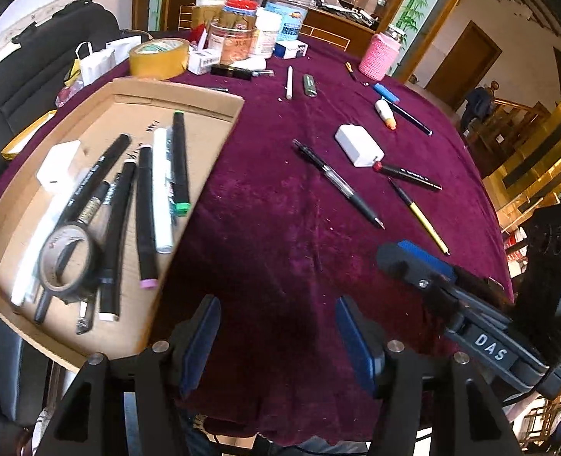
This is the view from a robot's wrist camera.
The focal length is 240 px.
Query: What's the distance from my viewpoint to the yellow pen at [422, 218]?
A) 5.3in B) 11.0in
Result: B
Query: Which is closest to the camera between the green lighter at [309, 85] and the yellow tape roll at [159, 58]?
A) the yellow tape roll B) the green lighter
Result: A
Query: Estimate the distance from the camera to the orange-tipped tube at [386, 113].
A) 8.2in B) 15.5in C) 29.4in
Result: B
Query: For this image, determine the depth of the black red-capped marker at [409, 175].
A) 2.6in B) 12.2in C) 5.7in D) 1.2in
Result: B
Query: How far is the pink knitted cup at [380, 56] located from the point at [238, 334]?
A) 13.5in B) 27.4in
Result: B
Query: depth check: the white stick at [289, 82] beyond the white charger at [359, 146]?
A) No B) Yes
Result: B
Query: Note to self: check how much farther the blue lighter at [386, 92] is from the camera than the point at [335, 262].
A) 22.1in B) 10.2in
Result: B
